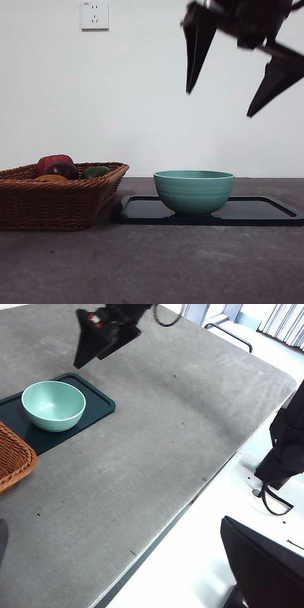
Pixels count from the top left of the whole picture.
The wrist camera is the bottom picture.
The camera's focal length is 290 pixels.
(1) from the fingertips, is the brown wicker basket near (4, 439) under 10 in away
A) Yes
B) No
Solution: B) No
